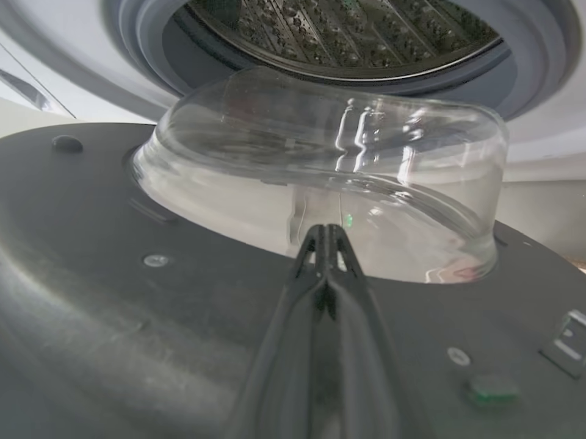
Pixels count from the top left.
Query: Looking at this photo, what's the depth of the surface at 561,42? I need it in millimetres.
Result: 149 mm.
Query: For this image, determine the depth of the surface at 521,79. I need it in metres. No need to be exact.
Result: 0.19 m.
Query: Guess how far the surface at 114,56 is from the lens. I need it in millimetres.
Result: 242 mm.
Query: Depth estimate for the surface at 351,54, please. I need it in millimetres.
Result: 453 mm.
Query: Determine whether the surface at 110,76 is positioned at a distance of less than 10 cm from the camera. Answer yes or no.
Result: No.
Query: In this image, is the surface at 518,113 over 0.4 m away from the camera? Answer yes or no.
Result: No.
